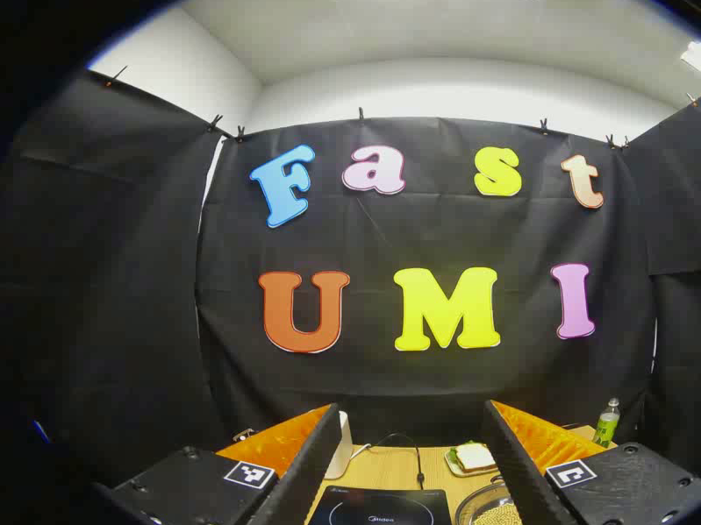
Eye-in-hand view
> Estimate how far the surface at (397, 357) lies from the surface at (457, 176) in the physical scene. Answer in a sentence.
Between the surface at (457, 176) and the surface at (397, 357), the distance is 71.2cm.
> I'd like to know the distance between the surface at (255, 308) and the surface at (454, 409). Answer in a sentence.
distance from the surface at (255, 308) to the surface at (454, 409) is roughly 73.7cm
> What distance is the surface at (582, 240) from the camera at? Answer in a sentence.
Looking through the camera, the surface at (582, 240) is about 72.3cm away.
